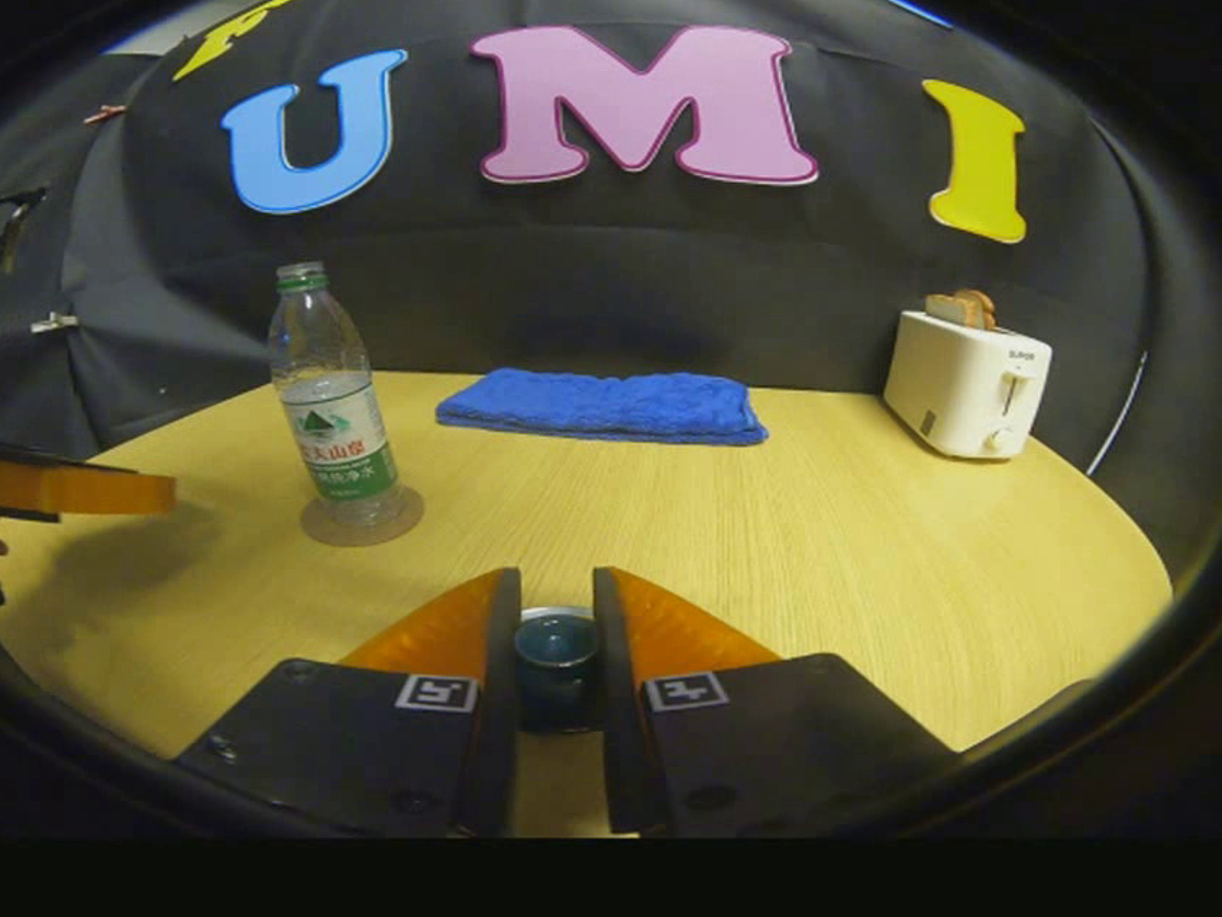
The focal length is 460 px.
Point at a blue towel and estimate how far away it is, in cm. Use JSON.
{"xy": [662, 407], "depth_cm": 50.9}
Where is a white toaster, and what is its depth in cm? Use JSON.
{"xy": [946, 368], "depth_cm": 36.3}
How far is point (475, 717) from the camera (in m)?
0.061
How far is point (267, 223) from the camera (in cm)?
58.3
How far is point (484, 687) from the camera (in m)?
0.074
